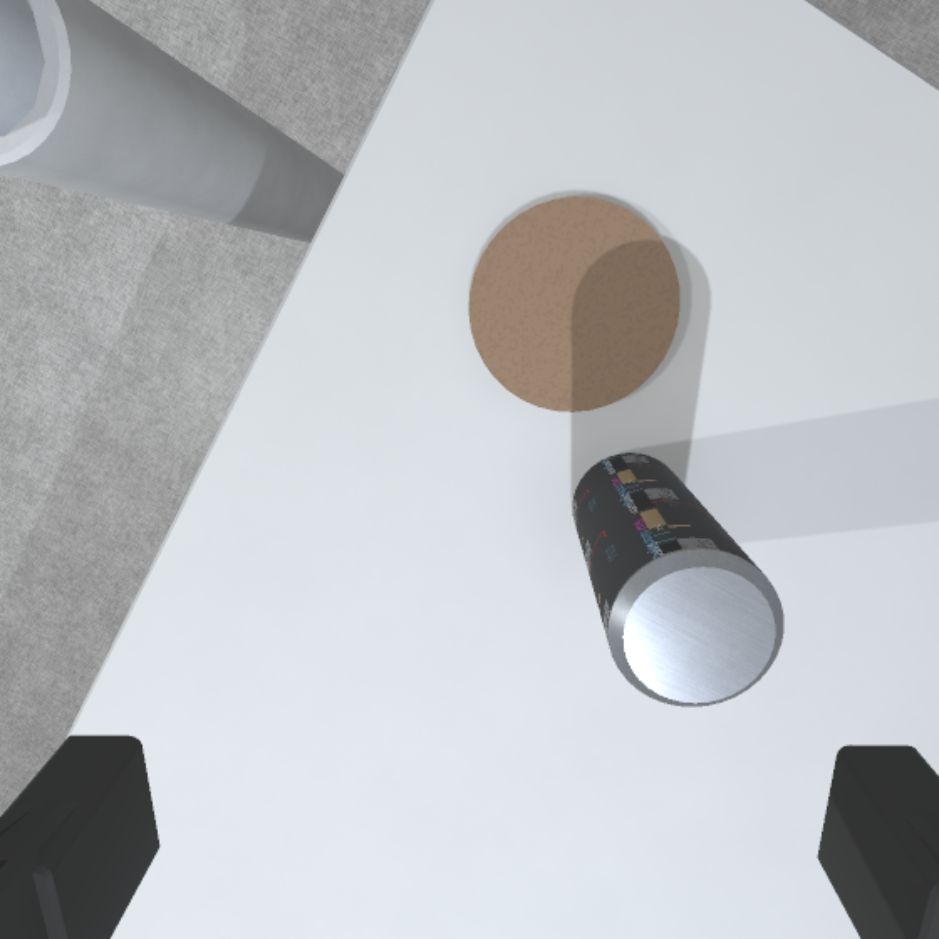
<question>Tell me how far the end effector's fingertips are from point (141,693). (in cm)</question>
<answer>35.0 cm</answer>
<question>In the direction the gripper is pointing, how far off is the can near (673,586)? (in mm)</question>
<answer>114 mm</answer>
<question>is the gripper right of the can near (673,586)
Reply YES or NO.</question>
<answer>NO</answer>
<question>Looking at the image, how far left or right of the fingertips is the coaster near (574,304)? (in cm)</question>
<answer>3.9 cm right</answer>
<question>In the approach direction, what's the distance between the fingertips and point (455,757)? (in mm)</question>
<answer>240 mm</answer>
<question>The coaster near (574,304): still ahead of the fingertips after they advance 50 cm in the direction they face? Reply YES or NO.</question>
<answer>NO</answer>
